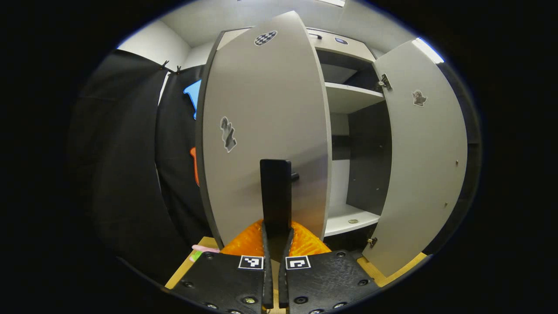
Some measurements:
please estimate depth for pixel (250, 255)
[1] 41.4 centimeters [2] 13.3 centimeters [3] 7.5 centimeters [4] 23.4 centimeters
3
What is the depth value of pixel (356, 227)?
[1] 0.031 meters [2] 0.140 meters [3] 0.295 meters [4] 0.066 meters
3
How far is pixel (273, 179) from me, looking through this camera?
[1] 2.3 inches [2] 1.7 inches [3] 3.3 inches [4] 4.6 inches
4
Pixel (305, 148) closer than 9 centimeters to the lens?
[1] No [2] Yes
1
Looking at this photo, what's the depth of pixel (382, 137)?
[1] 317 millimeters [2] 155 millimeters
1
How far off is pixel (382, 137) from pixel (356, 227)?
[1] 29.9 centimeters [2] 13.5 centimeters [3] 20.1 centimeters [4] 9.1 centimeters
1
